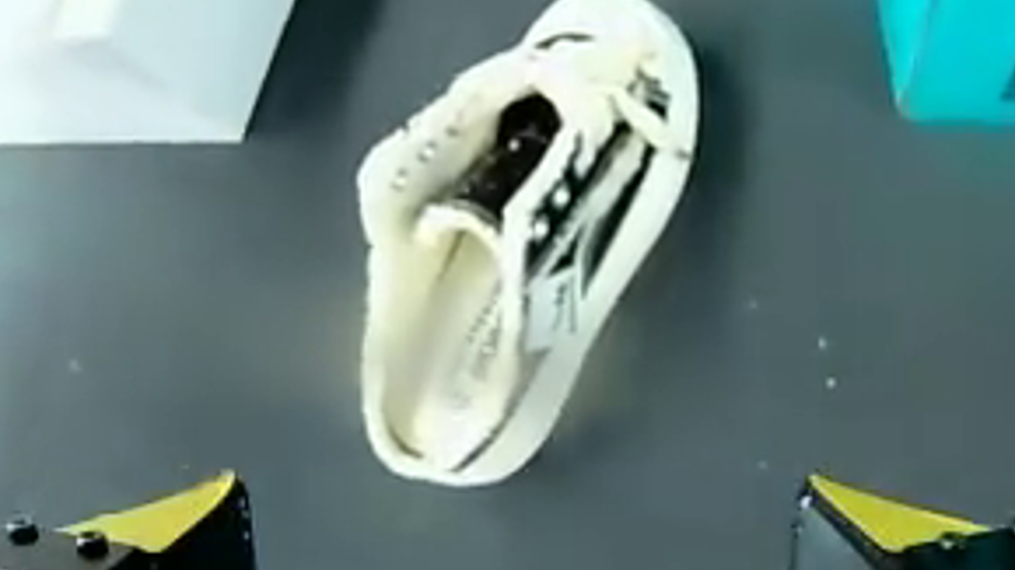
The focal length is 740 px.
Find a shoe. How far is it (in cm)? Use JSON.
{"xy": [519, 194], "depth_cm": 27.9}
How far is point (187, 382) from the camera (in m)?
0.42
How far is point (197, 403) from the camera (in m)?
0.41
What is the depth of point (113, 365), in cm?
44.1
